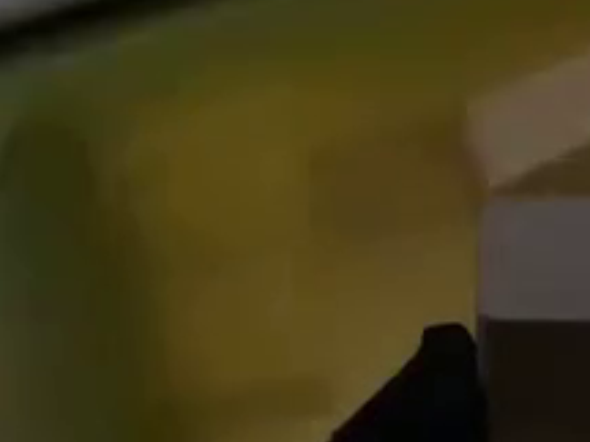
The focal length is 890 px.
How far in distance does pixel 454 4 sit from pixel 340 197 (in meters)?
0.06

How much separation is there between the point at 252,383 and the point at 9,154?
3.26 inches

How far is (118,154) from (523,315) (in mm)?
193

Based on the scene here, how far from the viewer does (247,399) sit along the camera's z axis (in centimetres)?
24.9

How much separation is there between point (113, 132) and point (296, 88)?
0.167ft

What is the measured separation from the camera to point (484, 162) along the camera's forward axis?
0.709 ft

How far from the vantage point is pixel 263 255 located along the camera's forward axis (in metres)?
0.25

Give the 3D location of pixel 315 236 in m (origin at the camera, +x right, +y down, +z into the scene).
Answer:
(0.006, 0.004, 0.243)

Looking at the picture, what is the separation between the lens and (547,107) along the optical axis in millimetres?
208

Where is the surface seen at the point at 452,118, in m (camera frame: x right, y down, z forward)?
(0.040, -0.026, 0.225)

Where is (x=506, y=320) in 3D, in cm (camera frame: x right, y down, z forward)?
(1.9, 0.9, 7.8)

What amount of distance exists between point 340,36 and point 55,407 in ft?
0.37

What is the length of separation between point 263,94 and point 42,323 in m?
0.08

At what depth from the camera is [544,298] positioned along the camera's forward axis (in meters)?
0.08

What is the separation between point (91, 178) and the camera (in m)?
0.26

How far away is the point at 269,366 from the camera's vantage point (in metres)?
0.25

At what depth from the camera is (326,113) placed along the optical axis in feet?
0.79

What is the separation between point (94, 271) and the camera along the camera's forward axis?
25.6 cm
